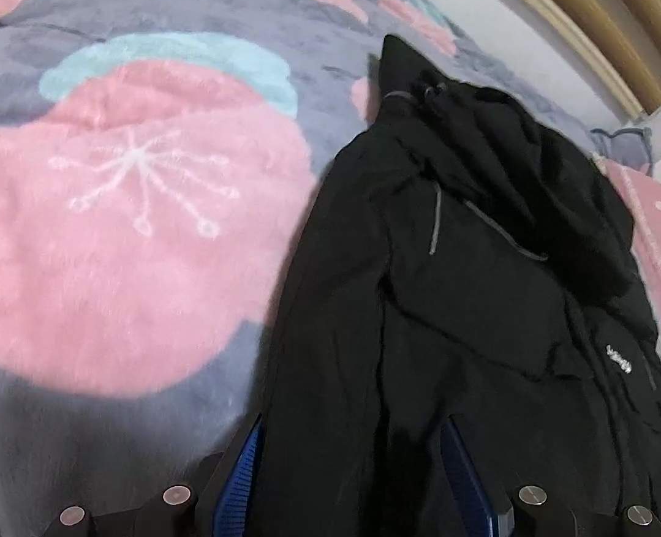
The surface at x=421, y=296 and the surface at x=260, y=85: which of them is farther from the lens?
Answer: The surface at x=260, y=85.
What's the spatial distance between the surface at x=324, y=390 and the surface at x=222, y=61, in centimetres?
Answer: 27.1 centimeters.
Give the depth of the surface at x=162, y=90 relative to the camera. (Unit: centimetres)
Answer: 21.8 centimeters.
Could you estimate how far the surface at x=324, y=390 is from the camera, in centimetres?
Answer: 12.9 centimeters.
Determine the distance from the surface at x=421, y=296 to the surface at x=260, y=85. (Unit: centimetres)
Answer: 20.5 centimeters.
